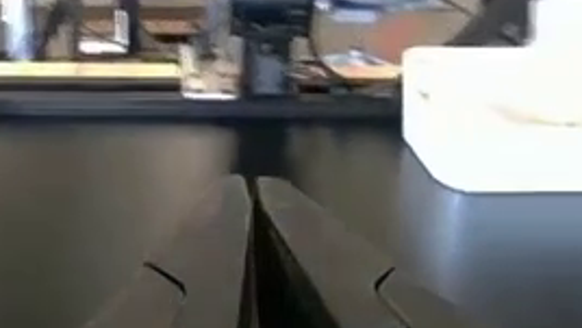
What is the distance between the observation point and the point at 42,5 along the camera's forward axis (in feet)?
5.888

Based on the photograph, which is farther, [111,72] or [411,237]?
[111,72]

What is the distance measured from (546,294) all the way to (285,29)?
35.4 centimetres

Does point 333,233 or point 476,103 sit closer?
point 333,233

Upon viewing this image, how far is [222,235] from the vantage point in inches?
3.25

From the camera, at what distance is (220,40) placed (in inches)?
32.89

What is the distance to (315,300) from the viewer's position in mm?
73

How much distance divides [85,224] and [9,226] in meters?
0.054

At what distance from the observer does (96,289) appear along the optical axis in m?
0.431

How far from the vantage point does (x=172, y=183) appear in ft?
1.872

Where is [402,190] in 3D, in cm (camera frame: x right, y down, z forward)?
(8.7, 1.9, 58.8)

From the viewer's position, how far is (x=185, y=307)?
0.217 feet

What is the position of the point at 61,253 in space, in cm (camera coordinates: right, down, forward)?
(-15.5, 6.0, 46.5)

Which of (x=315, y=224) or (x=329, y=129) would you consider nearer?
(x=315, y=224)

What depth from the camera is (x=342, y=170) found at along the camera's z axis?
0.614 metres

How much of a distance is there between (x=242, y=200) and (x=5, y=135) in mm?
600

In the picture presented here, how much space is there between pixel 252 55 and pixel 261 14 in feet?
0.149

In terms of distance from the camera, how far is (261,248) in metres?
0.090

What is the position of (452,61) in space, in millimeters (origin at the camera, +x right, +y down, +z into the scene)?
(145, -95, 665)

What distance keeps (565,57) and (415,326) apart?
26.48 inches

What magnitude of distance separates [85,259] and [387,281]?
1.371 feet

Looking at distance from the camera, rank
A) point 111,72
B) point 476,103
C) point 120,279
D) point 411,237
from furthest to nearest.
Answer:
point 111,72 → point 476,103 → point 411,237 → point 120,279

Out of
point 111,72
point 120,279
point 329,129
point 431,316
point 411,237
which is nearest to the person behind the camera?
point 431,316
